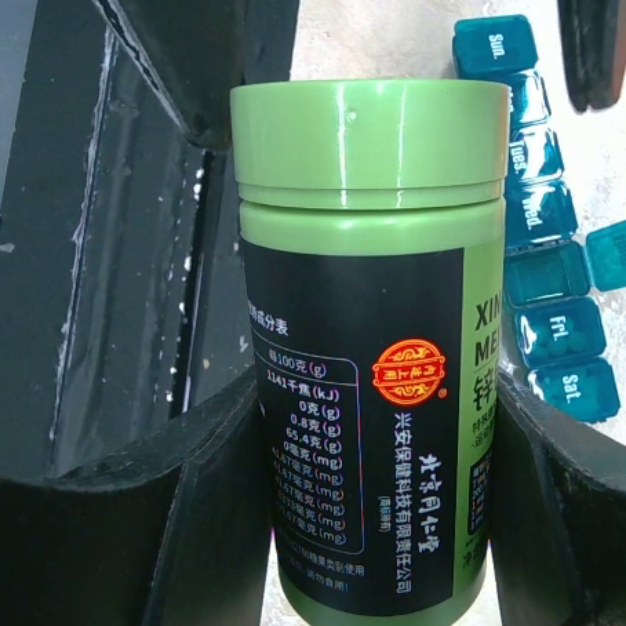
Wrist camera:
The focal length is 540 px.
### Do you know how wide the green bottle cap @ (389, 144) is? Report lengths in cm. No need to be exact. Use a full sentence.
The real-world width of the green bottle cap @ (389, 144) is close to 2 cm.

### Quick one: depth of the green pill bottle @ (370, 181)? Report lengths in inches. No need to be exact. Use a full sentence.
The green pill bottle @ (370, 181) sits 3 in from the camera.

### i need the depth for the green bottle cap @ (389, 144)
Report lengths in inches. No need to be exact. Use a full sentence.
From the viewpoint of this photo, the green bottle cap @ (389, 144) is 3 in away.

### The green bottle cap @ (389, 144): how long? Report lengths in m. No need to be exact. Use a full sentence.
The length of the green bottle cap @ (389, 144) is about 0.04 m.

